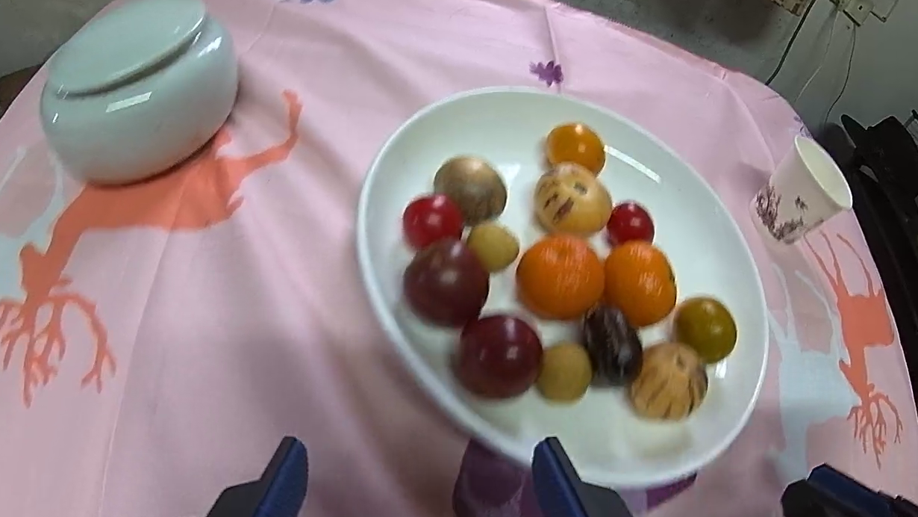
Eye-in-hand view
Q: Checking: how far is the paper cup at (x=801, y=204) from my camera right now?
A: 256 mm
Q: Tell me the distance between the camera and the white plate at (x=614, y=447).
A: 207 mm
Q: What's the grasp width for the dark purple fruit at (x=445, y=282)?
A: 36 mm
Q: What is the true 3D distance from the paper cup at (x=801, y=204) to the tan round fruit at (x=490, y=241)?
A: 270 mm
